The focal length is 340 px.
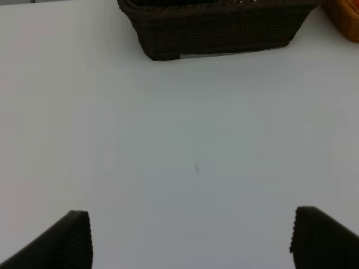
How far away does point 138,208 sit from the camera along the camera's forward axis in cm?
40.0

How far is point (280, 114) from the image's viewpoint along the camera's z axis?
486 mm

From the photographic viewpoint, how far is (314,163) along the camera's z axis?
440 millimetres

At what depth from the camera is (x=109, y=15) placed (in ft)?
2.011

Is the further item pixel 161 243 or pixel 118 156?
pixel 118 156

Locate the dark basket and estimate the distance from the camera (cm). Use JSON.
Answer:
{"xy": [218, 34], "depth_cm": 51.2}

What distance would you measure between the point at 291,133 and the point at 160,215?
0.693ft

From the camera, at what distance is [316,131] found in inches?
18.52

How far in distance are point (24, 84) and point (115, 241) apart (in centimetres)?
28.3

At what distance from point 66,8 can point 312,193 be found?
1.689 feet

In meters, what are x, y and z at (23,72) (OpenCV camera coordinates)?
(-0.236, -0.093, 0.525)

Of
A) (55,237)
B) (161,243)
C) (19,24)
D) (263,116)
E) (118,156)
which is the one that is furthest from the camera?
(19,24)

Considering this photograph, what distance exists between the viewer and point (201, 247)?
0.374 metres

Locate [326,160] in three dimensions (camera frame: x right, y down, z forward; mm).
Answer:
(190, 35, 443)

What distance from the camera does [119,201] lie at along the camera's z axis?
0.405m

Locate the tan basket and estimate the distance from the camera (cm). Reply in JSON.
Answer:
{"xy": [345, 19], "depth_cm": 56.9}

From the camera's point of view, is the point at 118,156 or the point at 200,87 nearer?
the point at 118,156

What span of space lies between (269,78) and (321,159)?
15.4 centimetres

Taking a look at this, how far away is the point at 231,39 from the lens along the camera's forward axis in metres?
0.527
